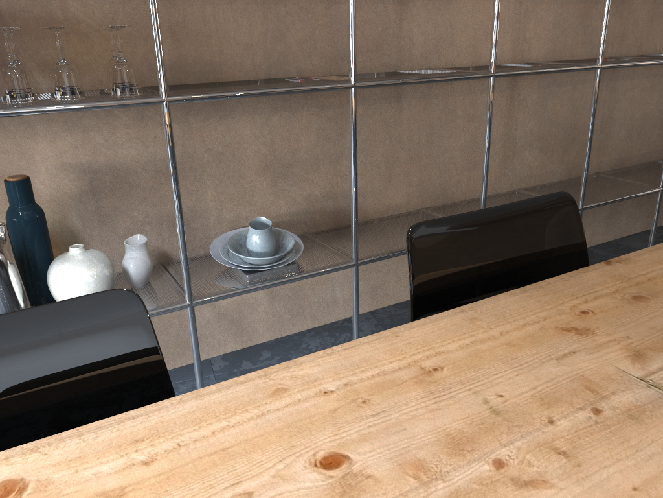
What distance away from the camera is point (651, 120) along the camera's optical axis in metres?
3.11

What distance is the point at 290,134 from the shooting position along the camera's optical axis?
6.78 feet

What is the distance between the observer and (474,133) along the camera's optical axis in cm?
250

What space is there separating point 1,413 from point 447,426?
1.77 ft

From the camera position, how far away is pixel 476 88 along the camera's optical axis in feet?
7.98

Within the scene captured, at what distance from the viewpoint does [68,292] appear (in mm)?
1520

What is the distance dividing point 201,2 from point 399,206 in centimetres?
110

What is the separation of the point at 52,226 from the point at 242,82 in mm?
735

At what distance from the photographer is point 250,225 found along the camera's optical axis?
6.04ft

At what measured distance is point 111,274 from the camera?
1585 mm

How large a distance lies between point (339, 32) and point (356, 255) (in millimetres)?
807

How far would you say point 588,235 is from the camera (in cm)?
313

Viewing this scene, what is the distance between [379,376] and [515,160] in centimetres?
218

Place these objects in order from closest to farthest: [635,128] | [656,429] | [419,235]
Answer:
1. [656,429]
2. [419,235]
3. [635,128]

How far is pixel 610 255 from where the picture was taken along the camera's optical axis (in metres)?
3.04

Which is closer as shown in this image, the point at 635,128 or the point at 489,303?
the point at 489,303

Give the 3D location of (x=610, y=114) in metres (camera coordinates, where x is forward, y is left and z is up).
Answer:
(2.92, -1.42, 0.68)

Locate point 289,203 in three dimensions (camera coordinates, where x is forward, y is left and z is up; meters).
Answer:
(2.15, 0.16, 0.17)

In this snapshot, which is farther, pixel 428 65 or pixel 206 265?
pixel 428 65

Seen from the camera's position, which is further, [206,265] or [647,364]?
[206,265]

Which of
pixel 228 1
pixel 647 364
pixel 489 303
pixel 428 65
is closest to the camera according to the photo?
pixel 647 364

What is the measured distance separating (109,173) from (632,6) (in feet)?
8.33

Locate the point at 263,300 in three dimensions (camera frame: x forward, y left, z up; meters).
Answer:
(2.21, 0.26, -0.20)
